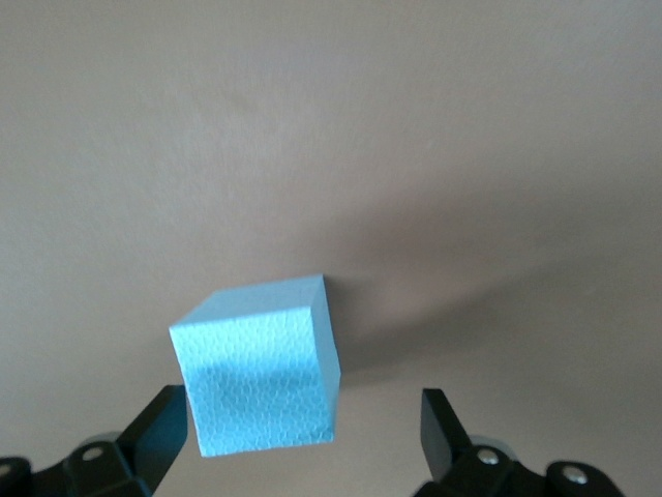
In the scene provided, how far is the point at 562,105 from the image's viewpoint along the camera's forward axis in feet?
0.658

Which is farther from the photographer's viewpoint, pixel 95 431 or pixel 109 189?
pixel 95 431

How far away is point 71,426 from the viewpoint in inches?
9.37

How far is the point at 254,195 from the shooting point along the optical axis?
213 mm

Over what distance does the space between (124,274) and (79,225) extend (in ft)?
0.120

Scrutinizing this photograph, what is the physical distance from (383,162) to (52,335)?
21.3 centimetres

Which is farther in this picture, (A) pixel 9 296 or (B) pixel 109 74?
(A) pixel 9 296

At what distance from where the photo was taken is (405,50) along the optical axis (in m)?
0.200

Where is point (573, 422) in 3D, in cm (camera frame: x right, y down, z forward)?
(13.7, 9.9, 22.6)

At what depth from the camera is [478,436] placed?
0.222 metres

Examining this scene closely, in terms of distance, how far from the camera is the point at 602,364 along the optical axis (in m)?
0.220

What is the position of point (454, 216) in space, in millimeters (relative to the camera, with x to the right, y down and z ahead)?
(64, -18, 211)

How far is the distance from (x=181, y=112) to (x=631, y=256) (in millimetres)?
250

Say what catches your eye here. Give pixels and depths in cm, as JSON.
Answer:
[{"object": "block", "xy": [259, 377], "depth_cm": 15.6}]

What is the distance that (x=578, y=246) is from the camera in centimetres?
21.1

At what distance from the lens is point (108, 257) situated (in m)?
0.221

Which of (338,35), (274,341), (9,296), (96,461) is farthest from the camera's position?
(9,296)

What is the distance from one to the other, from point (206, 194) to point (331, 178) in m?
0.068
